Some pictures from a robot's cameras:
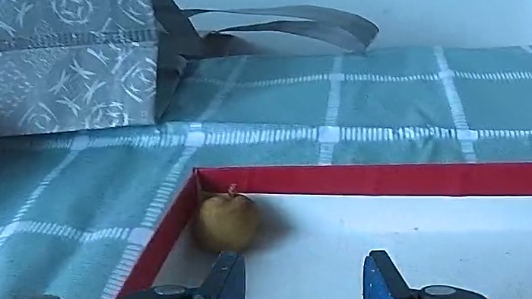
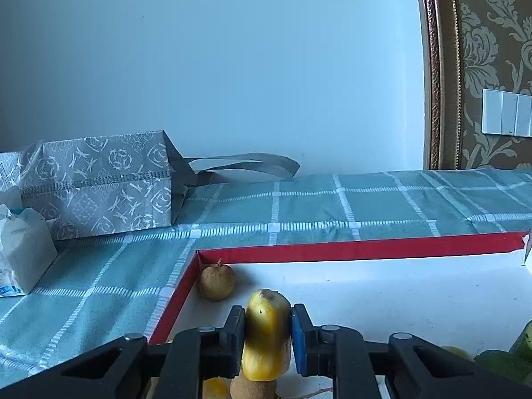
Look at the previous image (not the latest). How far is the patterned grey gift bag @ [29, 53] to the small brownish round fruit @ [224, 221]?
23.6 cm

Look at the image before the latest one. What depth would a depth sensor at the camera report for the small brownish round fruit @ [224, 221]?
26.2 cm

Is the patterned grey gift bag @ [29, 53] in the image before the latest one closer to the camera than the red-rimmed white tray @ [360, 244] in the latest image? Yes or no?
no

